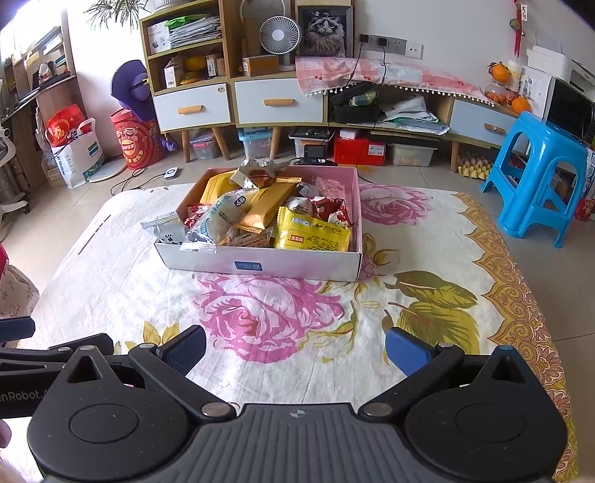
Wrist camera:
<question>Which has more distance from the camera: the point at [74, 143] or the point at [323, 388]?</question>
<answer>the point at [74, 143]</answer>
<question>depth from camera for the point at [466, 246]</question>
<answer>14.1 inches</answer>
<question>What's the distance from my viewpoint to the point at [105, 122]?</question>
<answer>50.4 inches</answer>
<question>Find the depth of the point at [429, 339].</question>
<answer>10.4 inches</answer>
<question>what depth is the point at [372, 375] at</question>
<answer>9.5 inches</answer>
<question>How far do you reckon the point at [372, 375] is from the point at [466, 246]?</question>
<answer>9.9 inches</answer>
